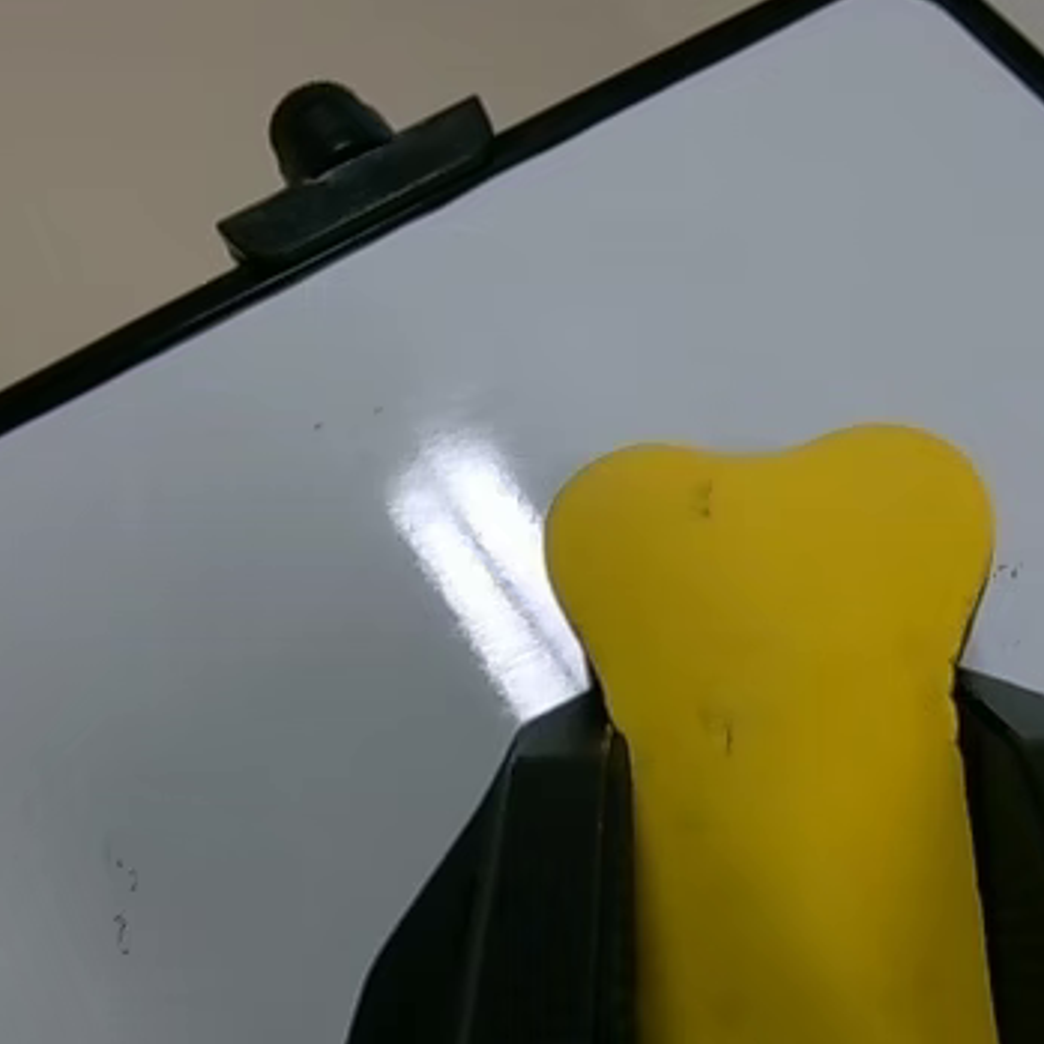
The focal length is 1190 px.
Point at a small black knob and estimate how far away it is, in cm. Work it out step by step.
Pixel: (321, 124)
Edge pixels: (273, 149), (364, 104)
Size in pixels = sqrt((364 - 273)^2 + (149 - 104)^2) = 102 px
Physical size ≈ 1.1 cm
Depth = focal length * physical size / size in pixels = 1190 * 1.1 / 102 = 12.8 cm
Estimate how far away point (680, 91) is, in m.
0.133
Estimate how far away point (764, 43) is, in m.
0.135
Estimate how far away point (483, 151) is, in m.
0.128
